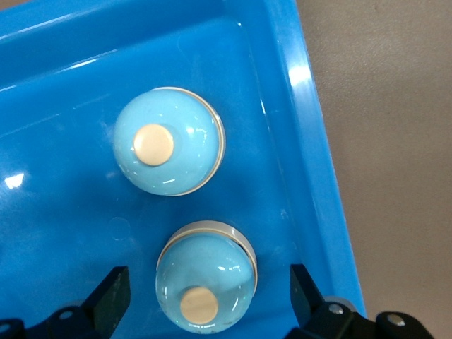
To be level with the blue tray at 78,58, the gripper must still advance 17 mm.
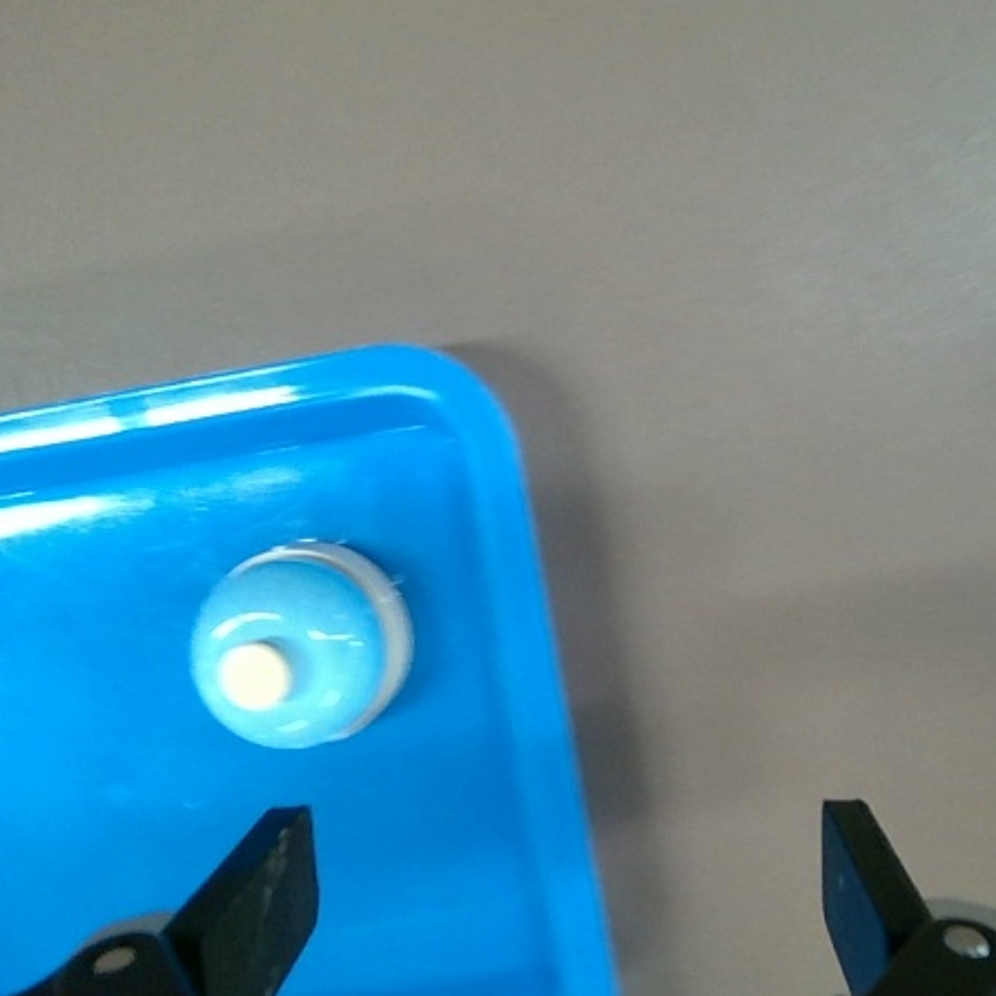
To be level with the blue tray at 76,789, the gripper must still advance 133 mm.
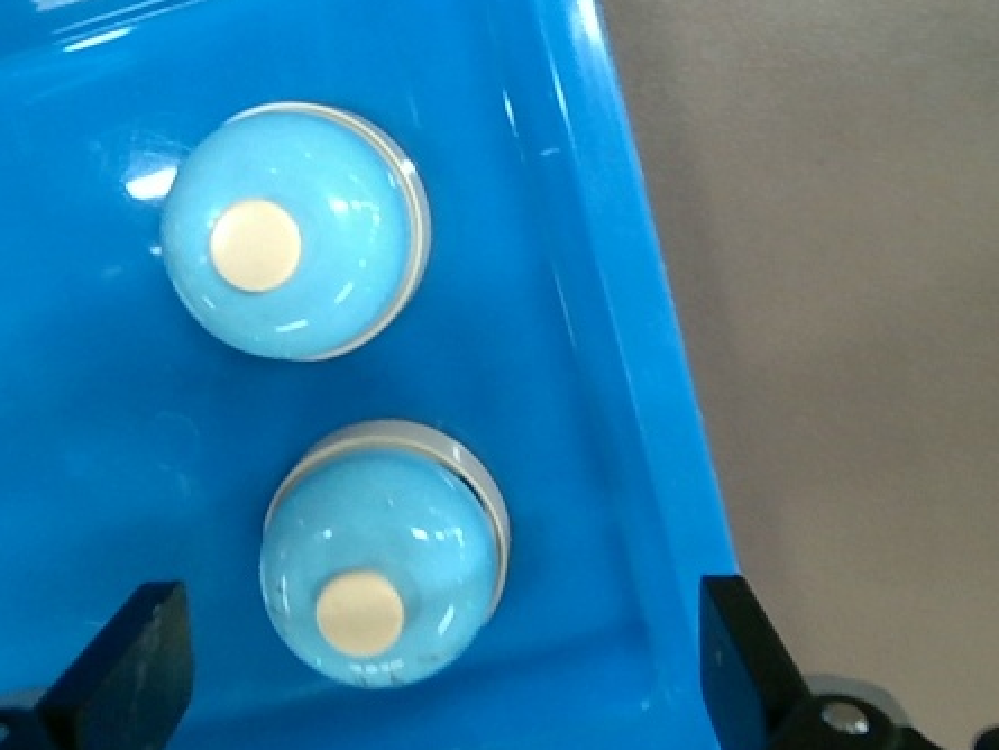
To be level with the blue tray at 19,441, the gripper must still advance 80 mm.
